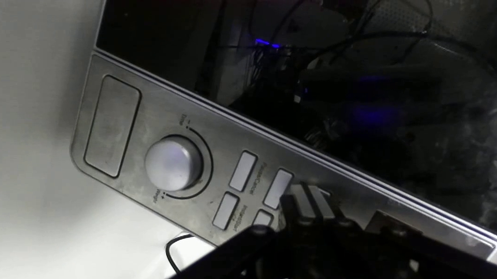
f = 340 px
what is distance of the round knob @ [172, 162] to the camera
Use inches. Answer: 7.5 in
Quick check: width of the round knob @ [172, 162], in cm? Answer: 3.3 cm
